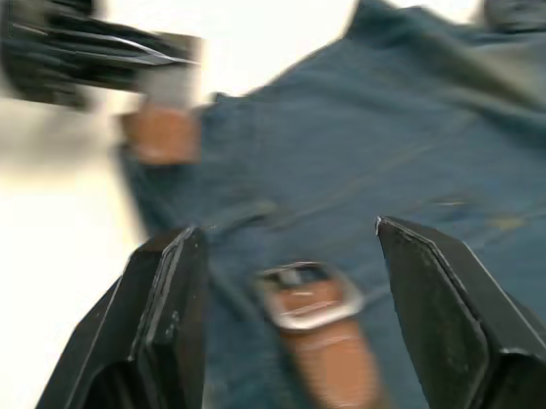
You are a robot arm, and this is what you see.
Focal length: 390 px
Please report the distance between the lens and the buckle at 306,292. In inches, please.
The camera is 7.3 in from the buckle at 306,292.

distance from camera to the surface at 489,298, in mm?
64 mm, roughly.

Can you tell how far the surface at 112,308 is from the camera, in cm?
Around 6.4 cm.

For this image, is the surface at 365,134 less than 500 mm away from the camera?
yes

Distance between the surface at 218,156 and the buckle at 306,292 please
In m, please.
Around 0.123 m, point to point.

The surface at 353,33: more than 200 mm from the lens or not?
yes

